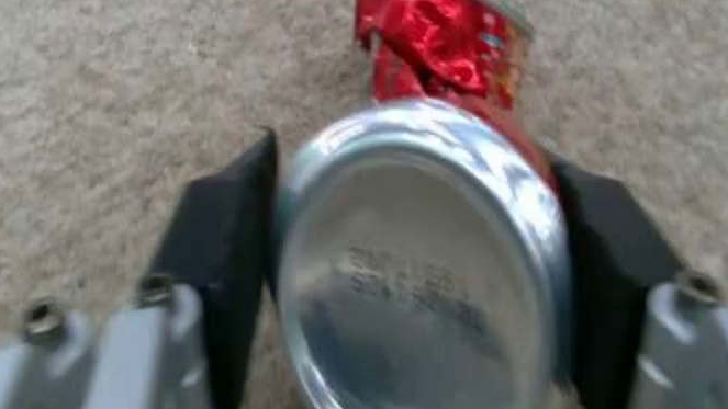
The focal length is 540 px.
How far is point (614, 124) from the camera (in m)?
0.172
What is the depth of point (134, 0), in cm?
22.4
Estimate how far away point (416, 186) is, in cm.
9.1
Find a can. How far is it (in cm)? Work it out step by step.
Location: (424, 303)
Endpoints: (277, 303), (569, 298)
Size in pixels = sqrt((569 - 277)^2 + (303 - 298)^2) = 292 px
True size: about 5.2 cm
Distance from the camera = focal length * true size / size in pixels = 540 * 5.2 / 292 = 9.6 cm
